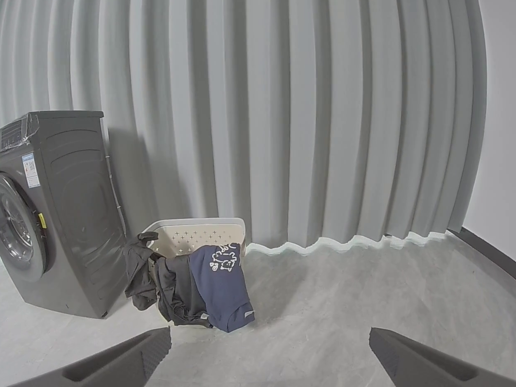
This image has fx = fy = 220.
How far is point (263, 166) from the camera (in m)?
1.077
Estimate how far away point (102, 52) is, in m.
0.737
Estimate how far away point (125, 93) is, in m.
0.886
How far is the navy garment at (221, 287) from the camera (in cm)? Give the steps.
True size ≈ 13.3 cm
Endpoints: (199, 292), (244, 283)
Size in pixels = √((244 − 199)² + (292 − 283)²) = 46 px
Distance = focal length × true size / size in pixels = 220 × 13.3 / 46 = 63.6 cm
